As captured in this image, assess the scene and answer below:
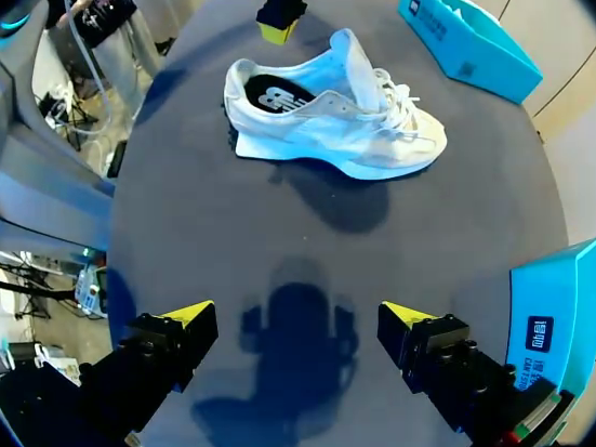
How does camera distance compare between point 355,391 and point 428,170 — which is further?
point 428,170

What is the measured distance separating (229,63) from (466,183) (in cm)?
47.2

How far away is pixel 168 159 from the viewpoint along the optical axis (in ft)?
0.977

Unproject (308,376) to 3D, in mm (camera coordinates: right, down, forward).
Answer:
(13, 181, 227)

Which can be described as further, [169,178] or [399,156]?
[169,178]

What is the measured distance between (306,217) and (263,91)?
15.9 cm

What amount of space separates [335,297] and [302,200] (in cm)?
12.2

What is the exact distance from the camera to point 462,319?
235mm

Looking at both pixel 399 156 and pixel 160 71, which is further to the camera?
pixel 160 71

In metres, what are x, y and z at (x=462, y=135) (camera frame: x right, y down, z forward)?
(0.289, -0.154, 0.302)

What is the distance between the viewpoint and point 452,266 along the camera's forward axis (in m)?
0.252

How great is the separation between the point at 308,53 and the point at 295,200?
0.308m

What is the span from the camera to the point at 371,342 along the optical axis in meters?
0.235

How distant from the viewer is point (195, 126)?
31.1cm

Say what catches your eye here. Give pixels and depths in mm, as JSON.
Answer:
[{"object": "dark insole", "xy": [267, 91], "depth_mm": 232}]

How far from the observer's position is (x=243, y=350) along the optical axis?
0.236 metres

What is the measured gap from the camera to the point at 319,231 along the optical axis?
0.880 ft

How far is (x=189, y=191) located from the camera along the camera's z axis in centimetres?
28.4
